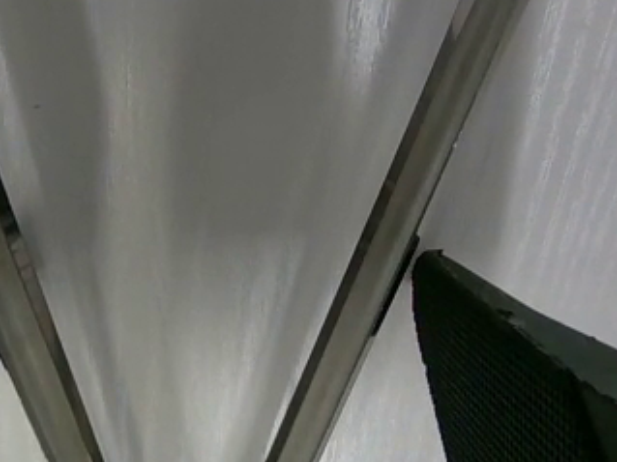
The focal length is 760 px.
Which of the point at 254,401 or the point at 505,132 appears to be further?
the point at 254,401

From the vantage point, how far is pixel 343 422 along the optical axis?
173 mm

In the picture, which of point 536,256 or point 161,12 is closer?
point 161,12

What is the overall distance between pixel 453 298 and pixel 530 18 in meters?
0.05

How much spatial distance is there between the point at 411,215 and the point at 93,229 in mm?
60

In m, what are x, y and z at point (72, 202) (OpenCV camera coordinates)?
(-0.044, -0.005, 0.138)

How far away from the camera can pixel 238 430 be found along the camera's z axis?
0.17 meters

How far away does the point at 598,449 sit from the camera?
82 mm

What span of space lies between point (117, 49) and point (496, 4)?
64 millimetres

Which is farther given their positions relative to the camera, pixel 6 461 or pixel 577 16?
pixel 6 461

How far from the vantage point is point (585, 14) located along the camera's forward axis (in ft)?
0.42

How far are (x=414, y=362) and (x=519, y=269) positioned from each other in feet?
0.10

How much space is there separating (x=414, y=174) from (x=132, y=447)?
0.292 ft

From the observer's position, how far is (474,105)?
0.447ft

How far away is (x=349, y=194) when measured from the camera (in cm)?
14.3

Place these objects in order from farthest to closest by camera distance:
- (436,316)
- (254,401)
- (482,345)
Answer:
(254,401), (436,316), (482,345)

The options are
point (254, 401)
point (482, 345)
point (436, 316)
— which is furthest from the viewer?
point (254, 401)

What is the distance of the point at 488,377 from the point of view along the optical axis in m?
0.11

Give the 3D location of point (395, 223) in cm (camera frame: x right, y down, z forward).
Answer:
(1.6, -0.2, 14.7)

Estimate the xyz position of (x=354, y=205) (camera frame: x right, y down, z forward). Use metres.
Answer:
(0.008, -0.005, 0.145)

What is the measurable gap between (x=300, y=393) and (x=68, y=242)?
0.198 feet

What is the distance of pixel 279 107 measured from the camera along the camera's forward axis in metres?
0.13

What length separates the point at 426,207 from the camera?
14.6cm
